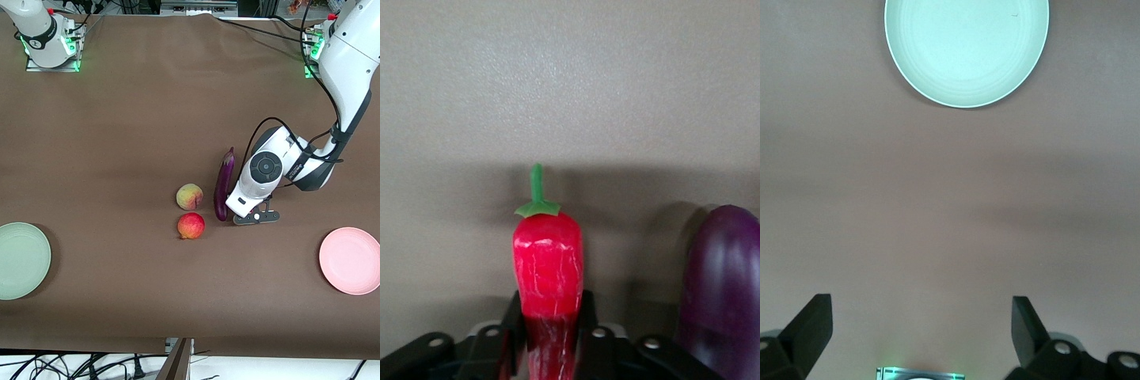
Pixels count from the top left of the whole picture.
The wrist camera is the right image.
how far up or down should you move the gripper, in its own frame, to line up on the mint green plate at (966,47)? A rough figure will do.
Up by 9 inches
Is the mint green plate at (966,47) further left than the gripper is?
Nope
